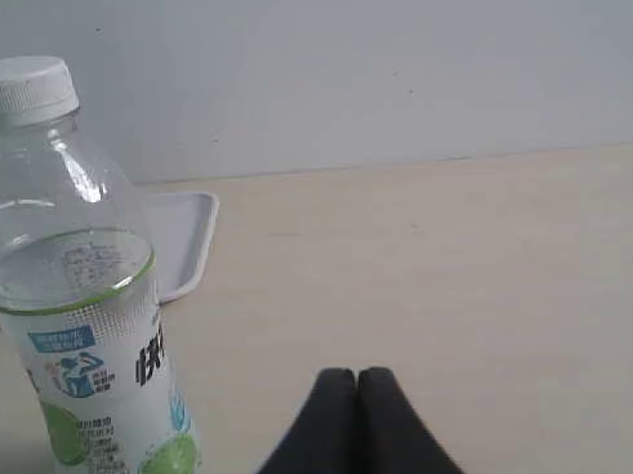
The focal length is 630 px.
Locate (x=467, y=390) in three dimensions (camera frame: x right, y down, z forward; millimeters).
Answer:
(88, 90, 369)

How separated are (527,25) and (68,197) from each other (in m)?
0.487

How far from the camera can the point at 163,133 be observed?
0.645m

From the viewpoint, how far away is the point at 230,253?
530 mm

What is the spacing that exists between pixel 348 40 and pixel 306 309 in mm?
279

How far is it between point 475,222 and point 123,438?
0.348 metres

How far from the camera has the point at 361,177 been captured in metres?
0.631

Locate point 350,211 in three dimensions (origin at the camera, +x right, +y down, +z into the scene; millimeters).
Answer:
(30, -23, 571)

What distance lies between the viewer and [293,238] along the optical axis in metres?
0.539

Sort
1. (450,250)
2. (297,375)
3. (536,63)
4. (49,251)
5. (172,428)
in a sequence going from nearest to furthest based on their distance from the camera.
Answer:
(49,251) → (172,428) → (297,375) → (450,250) → (536,63)

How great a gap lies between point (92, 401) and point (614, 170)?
510 millimetres

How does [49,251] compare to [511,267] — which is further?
[511,267]

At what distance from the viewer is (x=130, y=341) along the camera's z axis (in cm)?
27.0

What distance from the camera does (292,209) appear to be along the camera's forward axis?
587 millimetres

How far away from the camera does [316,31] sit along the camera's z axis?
23.31 inches

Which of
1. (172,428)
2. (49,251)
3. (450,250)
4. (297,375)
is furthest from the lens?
(450,250)

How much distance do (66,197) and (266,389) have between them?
0.190m

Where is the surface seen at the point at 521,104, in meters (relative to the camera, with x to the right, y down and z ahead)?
(0.207, -0.133, 0.634)

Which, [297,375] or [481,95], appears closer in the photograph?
[297,375]

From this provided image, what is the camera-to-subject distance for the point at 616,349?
1.258 ft

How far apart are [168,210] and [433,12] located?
1.008 ft

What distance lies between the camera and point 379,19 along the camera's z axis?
0.586 meters

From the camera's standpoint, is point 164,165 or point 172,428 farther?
point 164,165
